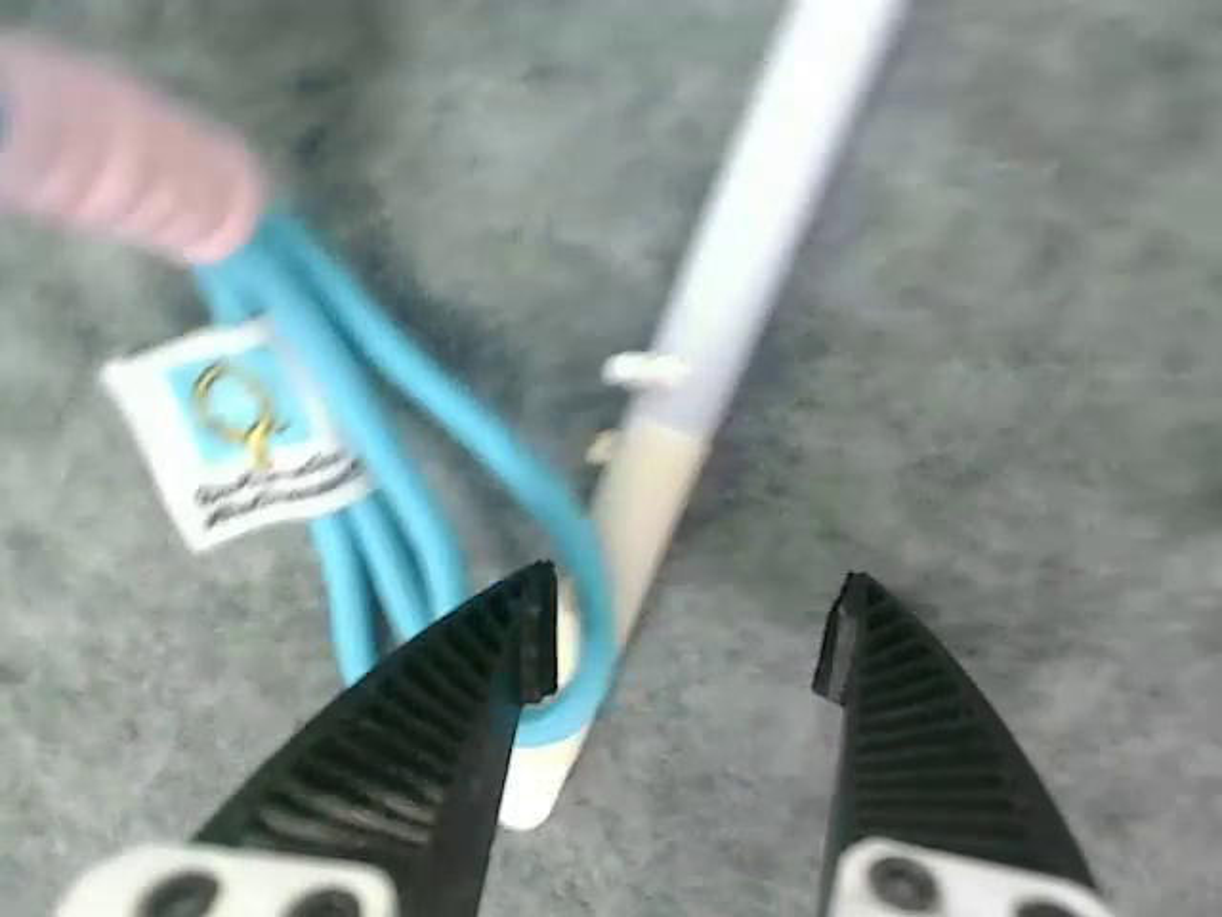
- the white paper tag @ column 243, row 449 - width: 3 cm.
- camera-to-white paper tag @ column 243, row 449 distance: 13 cm.
